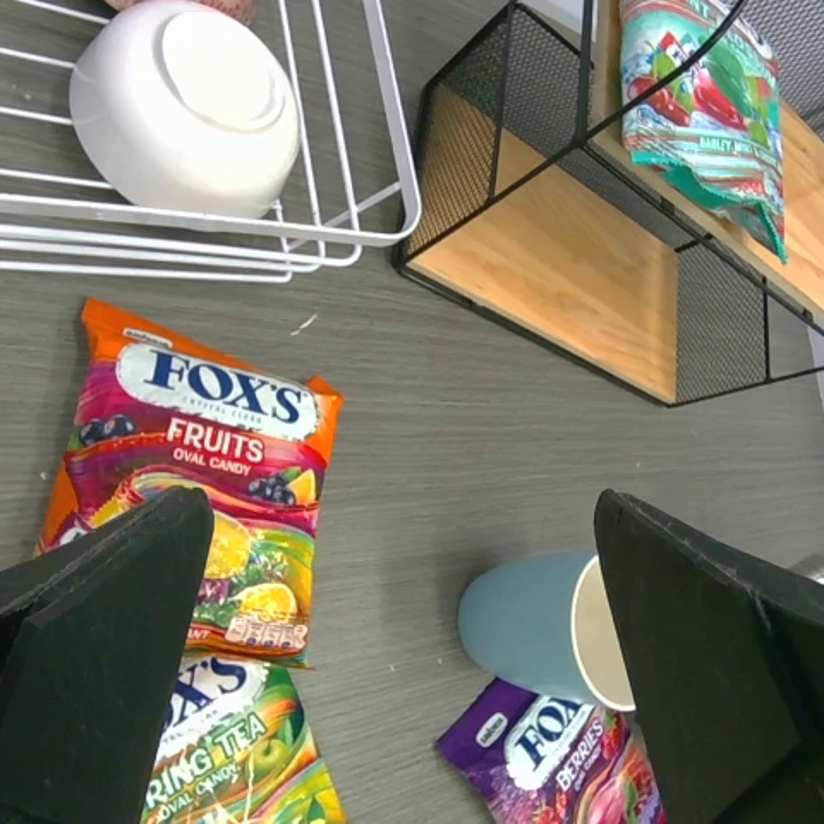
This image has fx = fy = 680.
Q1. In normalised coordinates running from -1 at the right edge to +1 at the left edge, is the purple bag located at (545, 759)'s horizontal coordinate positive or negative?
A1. Negative.

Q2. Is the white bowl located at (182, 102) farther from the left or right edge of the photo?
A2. Right.

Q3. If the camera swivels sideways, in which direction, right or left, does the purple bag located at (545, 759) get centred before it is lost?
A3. Right.

